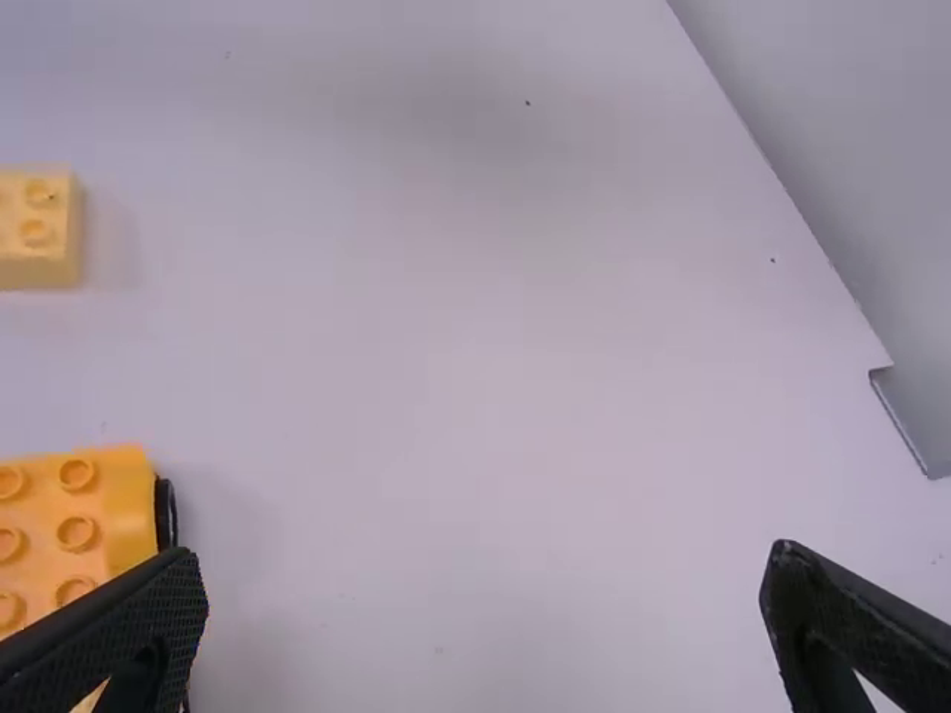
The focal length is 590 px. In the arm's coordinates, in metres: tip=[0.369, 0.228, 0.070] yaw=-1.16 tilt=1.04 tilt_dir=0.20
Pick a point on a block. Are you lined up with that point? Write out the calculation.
Block: pixel (37, 229)
Where the gripper would land, going straight down: (369, 643)
Gap right in the picture ≈ -0.123 m
Gap up in the picture ≈ 0.116 m
Picture right, in the arm's axes = (cos(yaw), sin(yaw)) = (cos(-1.16), sin(-1.16)) = (0.399, -0.917)
Picture up, in the arm's axes = (-sin(yaw), cos(yaw)) = (0.917, 0.399)
Move = gap right × picture right + gap up × picture up = -0.123 × (0.399, -0.917) + 0.116 × (0.917, 0.399) = (0.057, 0.159) m
Target = tip + move = (0.369, 0.228) + (0.057, 0.159) = (0.426, 0.387) m
Distance to move = √(0.057² + 0.159²) = 0.169 m
Lined up (within 0.02 m)? 0.169 ≥ 0.02, so no
